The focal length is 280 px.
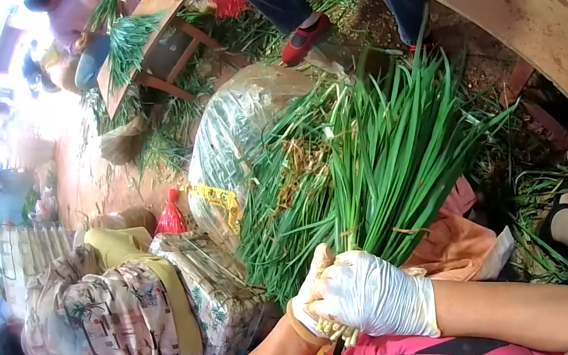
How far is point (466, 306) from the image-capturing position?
0.701 feet

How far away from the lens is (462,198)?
1.370 ft

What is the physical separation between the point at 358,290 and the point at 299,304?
0.299ft

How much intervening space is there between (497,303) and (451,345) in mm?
70

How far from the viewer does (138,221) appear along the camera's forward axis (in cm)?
127.7

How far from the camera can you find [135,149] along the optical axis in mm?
1545

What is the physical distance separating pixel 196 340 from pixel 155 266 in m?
0.259

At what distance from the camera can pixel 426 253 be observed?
14.09 inches

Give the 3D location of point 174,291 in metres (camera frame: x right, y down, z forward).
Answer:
(-0.347, 0.330, 0.772)

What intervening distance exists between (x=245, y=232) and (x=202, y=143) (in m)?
0.313

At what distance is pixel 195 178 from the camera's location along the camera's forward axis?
36.15 inches

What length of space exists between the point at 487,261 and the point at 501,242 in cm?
8.9

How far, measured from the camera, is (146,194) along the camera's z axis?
1445mm

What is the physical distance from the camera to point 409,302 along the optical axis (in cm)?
24.6

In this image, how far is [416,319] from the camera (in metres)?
0.239

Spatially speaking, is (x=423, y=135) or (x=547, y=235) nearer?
(x=423, y=135)

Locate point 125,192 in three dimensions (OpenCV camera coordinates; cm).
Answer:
(-101.2, 6.5, 159.2)

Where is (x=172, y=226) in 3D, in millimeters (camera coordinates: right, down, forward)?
(-518, 207, 1223)

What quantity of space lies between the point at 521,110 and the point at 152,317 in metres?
1.209
